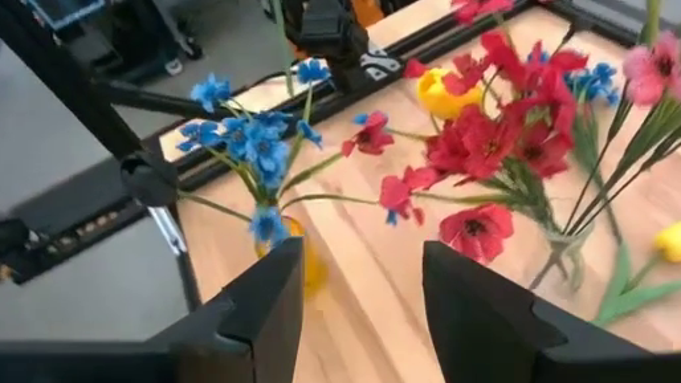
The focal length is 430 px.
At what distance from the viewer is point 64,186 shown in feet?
7.05

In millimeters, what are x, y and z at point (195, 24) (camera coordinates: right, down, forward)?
(-967, -1112, 2784)

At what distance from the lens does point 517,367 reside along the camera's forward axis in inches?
2.57

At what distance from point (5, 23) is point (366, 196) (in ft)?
1.54

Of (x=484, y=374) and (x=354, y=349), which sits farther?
(x=354, y=349)

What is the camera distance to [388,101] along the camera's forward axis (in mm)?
714

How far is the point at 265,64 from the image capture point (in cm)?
228.0

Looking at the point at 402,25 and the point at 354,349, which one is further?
the point at 402,25

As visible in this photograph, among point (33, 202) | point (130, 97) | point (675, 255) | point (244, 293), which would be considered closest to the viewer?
point (244, 293)

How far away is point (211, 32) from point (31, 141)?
1283mm

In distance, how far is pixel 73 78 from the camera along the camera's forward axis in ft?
1.66

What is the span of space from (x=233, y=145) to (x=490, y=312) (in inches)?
11.87

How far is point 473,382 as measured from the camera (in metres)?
0.08

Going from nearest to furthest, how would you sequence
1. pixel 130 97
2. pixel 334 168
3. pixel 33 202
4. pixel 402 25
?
pixel 130 97 → pixel 334 168 → pixel 402 25 → pixel 33 202

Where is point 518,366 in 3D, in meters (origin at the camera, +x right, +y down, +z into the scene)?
(0.026, 0.026, 0.065)

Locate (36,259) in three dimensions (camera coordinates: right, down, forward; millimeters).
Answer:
(-482, 107, 661)

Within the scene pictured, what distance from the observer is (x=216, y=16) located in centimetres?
277.0

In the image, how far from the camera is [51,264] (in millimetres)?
676

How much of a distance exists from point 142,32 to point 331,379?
260.5 centimetres

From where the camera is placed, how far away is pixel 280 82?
2.666ft

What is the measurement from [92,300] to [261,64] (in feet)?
4.59

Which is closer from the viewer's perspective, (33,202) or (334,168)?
(334,168)

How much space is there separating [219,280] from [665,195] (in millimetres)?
559
